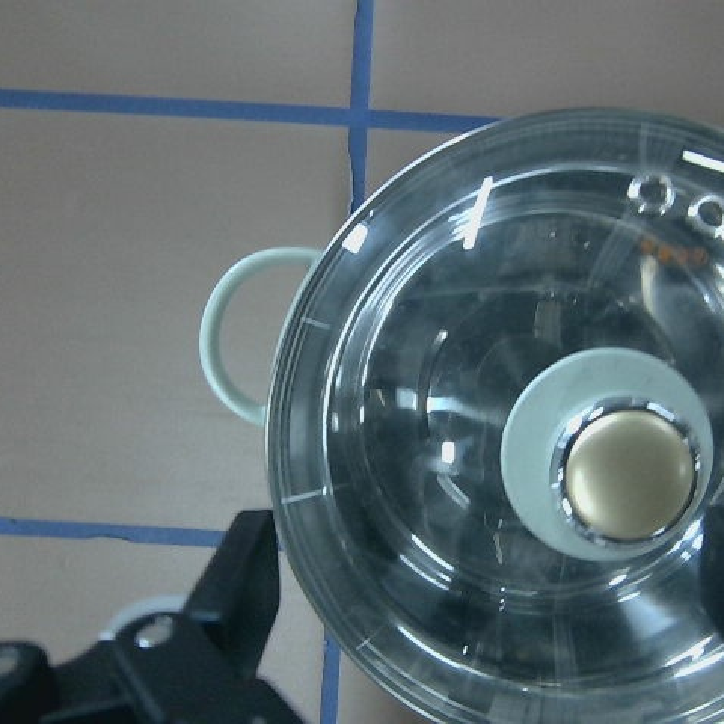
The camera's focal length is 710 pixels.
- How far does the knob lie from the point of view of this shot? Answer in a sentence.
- Relative to the camera, the knob sits at a depth of 8.0 inches.
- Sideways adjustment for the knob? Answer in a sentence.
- The left/right gap between the gripper fingers and the knob measures 1.7 inches to the right.
